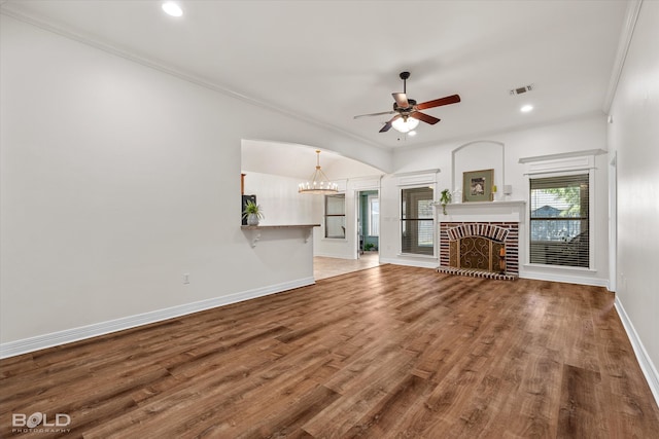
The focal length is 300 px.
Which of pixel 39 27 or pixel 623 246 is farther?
pixel 623 246

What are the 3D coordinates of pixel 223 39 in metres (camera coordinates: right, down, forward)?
(-1.11, -1.89, 3.15)

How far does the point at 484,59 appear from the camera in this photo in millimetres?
3516

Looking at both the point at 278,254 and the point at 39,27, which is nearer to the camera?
the point at 39,27

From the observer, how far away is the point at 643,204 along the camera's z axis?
2518 mm

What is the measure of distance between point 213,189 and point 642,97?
4.57 m

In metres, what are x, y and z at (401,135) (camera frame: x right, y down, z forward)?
(1.59, -1.88, 6.67)

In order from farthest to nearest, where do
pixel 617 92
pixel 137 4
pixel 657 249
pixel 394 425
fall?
pixel 617 92 → pixel 137 4 → pixel 657 249 → pixel 394 425

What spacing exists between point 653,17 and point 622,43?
1219 millimetres

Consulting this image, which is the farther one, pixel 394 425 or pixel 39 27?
pixel 39 27

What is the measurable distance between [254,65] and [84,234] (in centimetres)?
266

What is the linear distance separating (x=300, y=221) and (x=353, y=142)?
12.6ft

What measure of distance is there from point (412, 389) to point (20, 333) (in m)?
3.43

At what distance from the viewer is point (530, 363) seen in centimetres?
249

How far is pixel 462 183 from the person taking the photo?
691cm

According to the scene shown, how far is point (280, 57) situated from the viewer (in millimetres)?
3494

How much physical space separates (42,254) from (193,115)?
221cm

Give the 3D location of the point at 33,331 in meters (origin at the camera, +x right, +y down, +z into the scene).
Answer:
(-2.74, 1.04, 2.77)

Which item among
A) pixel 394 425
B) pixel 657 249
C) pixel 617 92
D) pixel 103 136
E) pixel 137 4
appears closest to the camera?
pixel 394 425

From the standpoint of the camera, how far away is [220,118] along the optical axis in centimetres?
420

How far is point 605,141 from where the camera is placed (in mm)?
5312

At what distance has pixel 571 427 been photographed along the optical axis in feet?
5.64

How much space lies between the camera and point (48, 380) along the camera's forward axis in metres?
2.24
